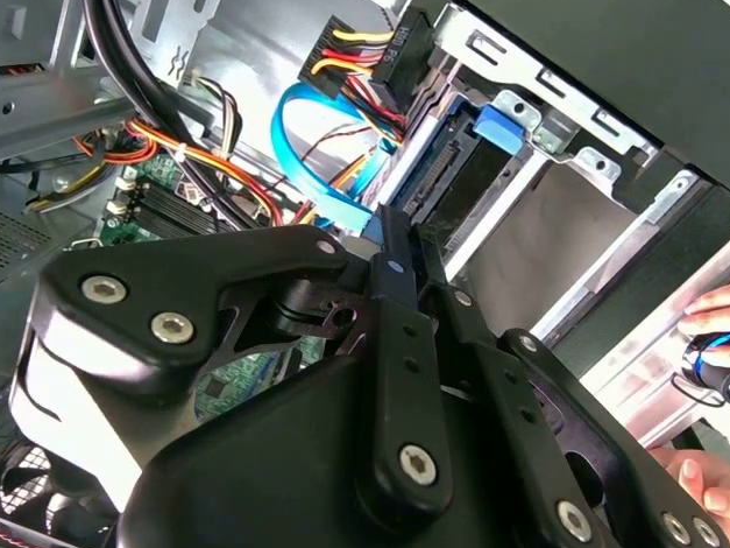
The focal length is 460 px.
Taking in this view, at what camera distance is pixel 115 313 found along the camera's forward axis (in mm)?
67

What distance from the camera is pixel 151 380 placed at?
6.6 centimetres

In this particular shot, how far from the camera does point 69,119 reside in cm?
23.2

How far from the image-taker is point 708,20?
0.125 metres

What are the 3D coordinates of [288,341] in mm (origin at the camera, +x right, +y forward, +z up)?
(-19, 114, -17)

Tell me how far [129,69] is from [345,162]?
0.514ft

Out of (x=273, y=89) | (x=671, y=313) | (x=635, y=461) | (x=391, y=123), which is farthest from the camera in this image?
(x=671, y=313)

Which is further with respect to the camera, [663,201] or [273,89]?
[273,89]

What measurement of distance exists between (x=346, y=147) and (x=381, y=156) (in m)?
0.088

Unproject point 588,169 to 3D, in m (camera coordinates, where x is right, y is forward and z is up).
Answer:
(0.079, 0.161, 0.037)

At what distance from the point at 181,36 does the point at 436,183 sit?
169 millimetres

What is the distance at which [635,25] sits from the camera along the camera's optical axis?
0.416 ft

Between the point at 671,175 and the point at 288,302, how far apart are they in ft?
0.431

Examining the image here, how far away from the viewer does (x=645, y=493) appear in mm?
81

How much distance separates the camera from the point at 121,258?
77 millimetres

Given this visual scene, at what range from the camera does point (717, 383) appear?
1.141 ft

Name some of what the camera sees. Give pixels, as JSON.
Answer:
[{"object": "blue ribbon cable", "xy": [283, 141]}]

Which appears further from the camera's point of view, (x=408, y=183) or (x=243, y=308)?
(x=408, y=183)
